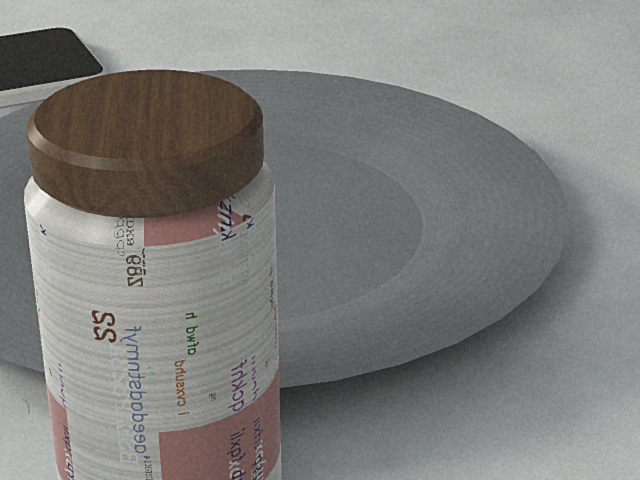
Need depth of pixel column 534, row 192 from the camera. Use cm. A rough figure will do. Approximately 53 centimeters.
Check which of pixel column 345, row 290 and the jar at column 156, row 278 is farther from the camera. Pixel column 345, row 290.
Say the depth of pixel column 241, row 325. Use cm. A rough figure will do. Approximately 34 centimeters.
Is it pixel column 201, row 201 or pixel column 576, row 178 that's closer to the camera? Pixel column 201, row 201.
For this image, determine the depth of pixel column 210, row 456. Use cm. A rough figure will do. Approximately 36 centimeters.
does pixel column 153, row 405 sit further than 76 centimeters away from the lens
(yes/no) No.
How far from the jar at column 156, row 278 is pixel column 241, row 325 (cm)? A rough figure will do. Approximately 3 centimeters.
